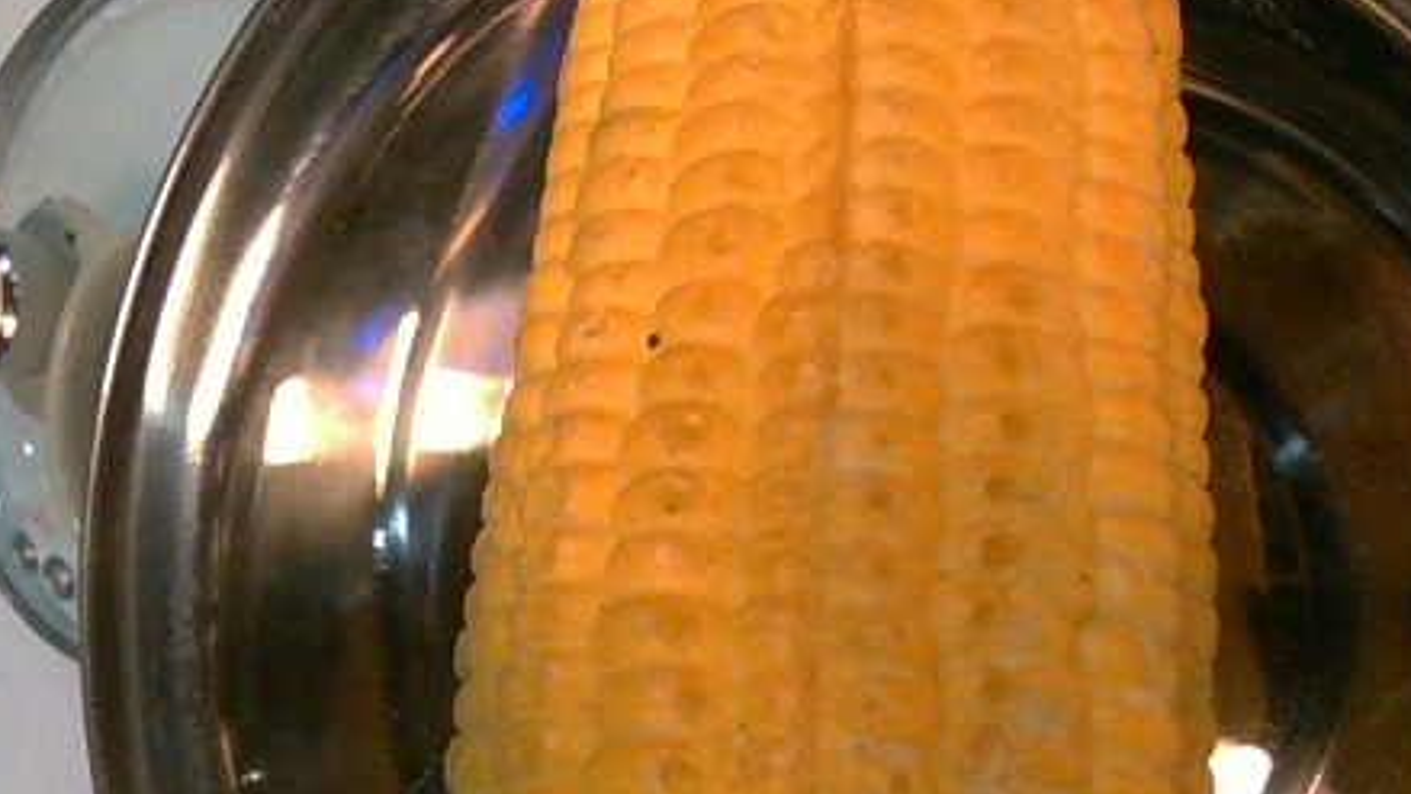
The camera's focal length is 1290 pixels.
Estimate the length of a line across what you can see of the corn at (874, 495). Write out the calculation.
Physical size ~ 4.3 cm
Endpoints: (488, 491), (1205, 500)
Size in the image = sqrt((1205 - 488)**2 + (500 - 491)**2) = 717 px
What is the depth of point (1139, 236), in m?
0.078
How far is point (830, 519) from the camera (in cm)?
6.9
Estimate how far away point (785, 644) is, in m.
0.068
